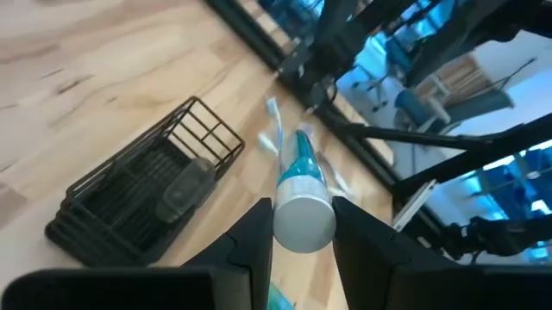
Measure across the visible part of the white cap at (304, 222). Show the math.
Physical size ≈ 2.8 cm
Edges: (304, 176), (304, 252)
Apparent size = 252 − 176 = 76 px
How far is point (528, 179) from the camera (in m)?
3.969
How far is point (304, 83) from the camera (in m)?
0.596
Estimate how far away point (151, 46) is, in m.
0.414
